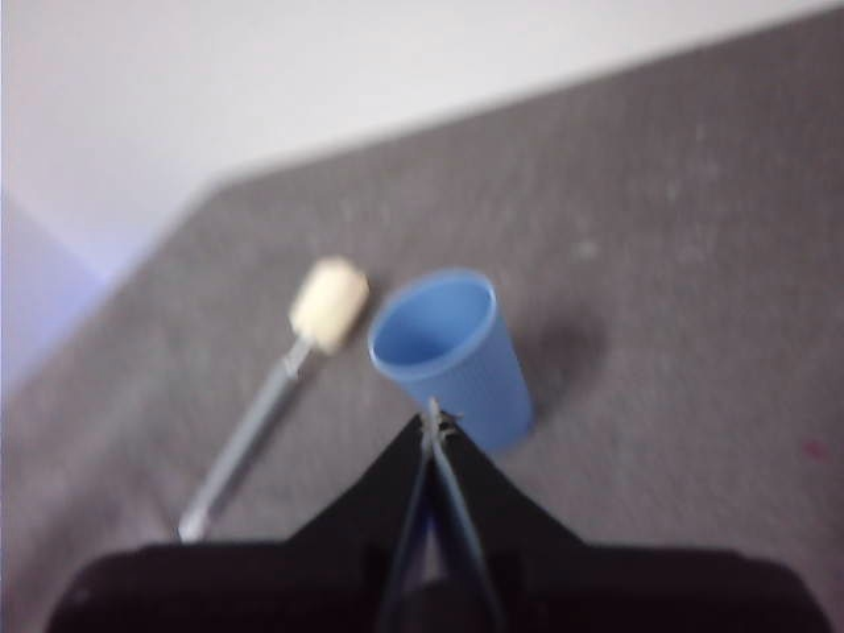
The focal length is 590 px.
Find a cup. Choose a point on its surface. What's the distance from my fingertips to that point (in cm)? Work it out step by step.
Where the fingertips would meet: at (431, 429), depth: about 13.4 cm
Cup: at (441, 343), depth: about 40.7 cm
Ahead = object depth - fingertip depth = 40.7 - 13.4 = 27.3 cm
Right of the fingertips: about 0.6 cm
Down from the fingertips: about -0.6 cm
Distance = sqrt(ahead^2 + right^2 + down^2) = sqrt(27.3^2 + 0.6^2 + (-0.6)^2) = 27.3 cm
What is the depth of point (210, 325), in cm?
70.0
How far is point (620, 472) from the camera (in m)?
0.35
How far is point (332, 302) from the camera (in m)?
0.55
